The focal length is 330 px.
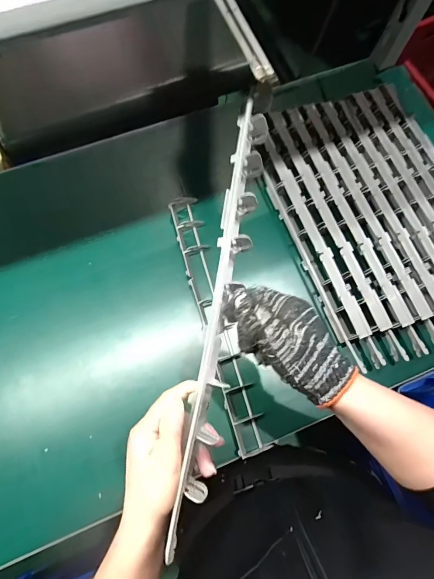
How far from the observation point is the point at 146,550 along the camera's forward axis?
0.901 feet

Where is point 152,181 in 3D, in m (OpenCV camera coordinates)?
(-0.135, -0.224, 0.696)

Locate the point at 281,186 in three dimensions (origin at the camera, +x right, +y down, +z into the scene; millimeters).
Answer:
(108, -172, 560)

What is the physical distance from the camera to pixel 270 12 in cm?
166.7

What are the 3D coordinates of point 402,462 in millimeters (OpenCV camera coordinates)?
(164, 153, 296)

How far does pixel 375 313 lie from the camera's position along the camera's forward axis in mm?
507

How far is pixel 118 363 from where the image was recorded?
1.698 ft

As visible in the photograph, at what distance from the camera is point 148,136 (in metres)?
0.657

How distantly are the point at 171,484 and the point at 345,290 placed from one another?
1.200 ft

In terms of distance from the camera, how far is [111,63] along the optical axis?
26.45 inches

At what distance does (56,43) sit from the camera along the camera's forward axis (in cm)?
64.1

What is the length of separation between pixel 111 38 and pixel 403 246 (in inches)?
25.93

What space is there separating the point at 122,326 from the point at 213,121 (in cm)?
44.0

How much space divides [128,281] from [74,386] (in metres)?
0.179

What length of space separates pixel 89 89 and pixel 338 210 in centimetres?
56.3

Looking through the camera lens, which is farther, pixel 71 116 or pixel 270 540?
pixel 71 116

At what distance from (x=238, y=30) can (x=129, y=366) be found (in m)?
0.709

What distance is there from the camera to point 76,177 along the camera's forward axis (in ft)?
2.183

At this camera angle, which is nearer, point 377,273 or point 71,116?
point 377,273

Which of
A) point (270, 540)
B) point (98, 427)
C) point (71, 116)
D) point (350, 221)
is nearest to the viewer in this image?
point (270, 540)

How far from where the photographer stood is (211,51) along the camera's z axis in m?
0.725

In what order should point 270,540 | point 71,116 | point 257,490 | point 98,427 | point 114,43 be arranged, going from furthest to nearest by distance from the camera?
point 71,116 > point 114,43 > point 98,427 > point 257,490 > point 270,540

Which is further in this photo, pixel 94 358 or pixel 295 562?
pixel 94 358
